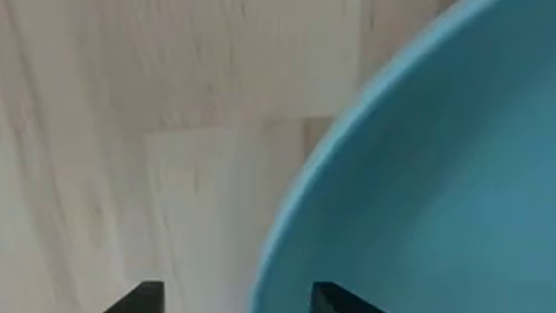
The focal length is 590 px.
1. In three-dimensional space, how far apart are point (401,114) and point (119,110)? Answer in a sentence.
The estimated distance from point (119,110) to point (401,114) is 5.5 cm.
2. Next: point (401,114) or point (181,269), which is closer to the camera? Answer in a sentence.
Looking at point (401,114) and point (181,269), the camera sits closer to point (401,114).
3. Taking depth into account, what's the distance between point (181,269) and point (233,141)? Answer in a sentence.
In the real scene, point (181,269) and point (233,141) are separated by 3.4 cm, point to point.
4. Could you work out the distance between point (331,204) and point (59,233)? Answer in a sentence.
The distance separating point (331,204) and point (59,233) is roughly 6.2 cm.
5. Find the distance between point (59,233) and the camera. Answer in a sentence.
Judging by eye, point (59,233) is 13.0 cm from the camera.
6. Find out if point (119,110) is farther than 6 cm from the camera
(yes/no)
Yes
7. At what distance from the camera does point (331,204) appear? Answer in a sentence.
From where the picture was taken, point (331,204) is about 11.7 cm away.
